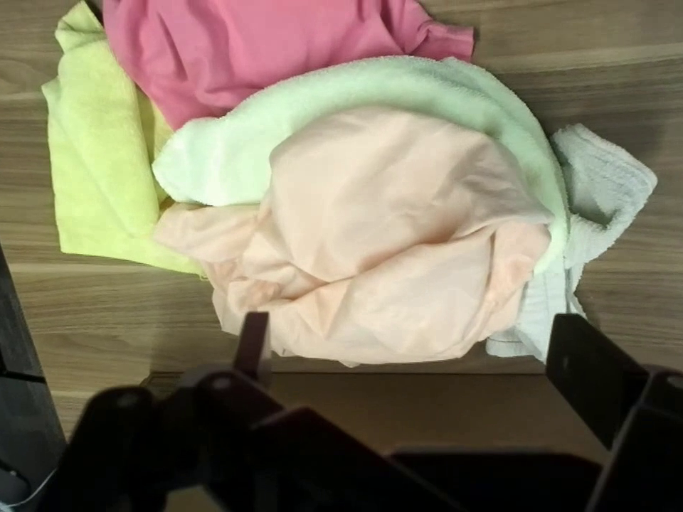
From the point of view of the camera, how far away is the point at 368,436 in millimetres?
456

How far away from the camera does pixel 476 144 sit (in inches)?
12.69

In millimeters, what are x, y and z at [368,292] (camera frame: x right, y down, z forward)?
(18, 25, 360)

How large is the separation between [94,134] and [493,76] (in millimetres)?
323

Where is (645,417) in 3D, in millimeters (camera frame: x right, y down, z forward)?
(56, 30, 99)

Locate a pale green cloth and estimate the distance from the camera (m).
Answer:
[225, 160], 0.412 m

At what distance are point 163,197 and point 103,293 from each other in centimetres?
15.6

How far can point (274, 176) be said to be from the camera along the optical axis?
35.8cm

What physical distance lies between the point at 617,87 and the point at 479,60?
102mm

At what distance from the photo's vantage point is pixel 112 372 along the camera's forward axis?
1.923 feet

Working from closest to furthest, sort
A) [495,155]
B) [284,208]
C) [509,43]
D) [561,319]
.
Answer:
1. [561,319]
2. [495,155]
3. [284,208]
4. [509,43]

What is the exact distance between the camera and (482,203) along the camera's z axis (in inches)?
11.99

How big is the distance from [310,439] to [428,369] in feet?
1.516

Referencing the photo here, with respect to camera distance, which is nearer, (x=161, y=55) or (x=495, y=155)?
(x=495, y=155)

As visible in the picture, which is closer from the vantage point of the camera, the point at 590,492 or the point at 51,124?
the point at 590,492

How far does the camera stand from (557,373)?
0.159 metres

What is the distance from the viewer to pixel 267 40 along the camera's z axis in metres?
0.391

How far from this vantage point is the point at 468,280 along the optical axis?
0.332m
